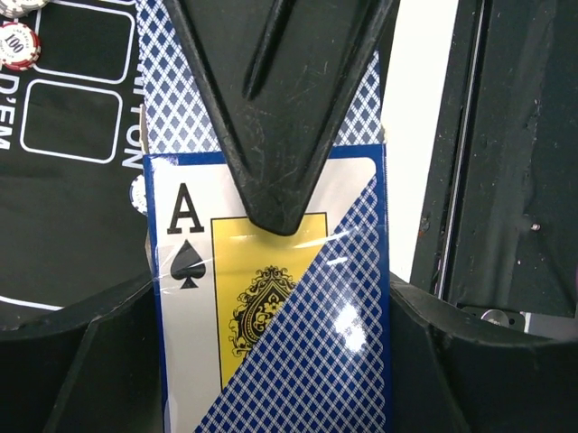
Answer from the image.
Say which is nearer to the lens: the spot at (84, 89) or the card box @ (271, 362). The card box @ (271, 362).
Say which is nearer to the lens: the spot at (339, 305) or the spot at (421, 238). The spot at (339, 305).
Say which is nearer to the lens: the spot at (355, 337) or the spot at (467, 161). The spot at (355, 337).
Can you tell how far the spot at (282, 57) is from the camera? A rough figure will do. About 9 cm.
